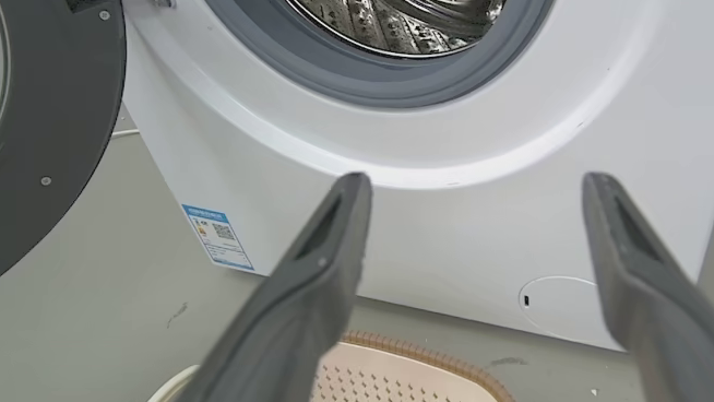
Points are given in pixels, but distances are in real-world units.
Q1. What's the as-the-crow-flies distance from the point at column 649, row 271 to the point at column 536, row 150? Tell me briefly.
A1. Close to 37.8 cm.

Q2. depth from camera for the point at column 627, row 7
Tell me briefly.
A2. Estimated at 33.7 cm.

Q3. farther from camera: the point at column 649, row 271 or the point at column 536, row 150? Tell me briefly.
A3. The point at column 536, row 150 lies farther out.

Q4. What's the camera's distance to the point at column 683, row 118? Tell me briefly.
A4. About 35.2 cm from the camera.

